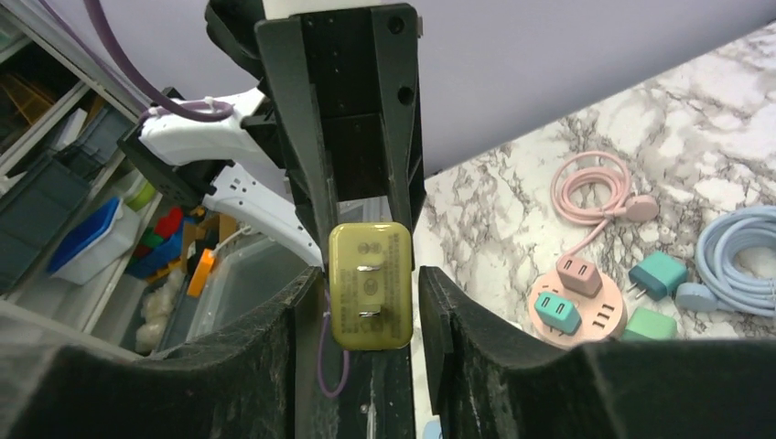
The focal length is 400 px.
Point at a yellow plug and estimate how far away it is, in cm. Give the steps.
Pixel: (370, 246)
Opposite edges: (370, 223), (371, 349)
Span in the image = sqrt((371 - 370)^2 + (349 - 223)^2) = 126 px
True span ≈ 4.0 cm
Depth = focal length * true span / span in the image = 400 * 4.0 / 126 = 12.7 cm
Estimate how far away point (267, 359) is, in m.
0.069
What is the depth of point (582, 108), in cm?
75.3
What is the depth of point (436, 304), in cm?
10.2
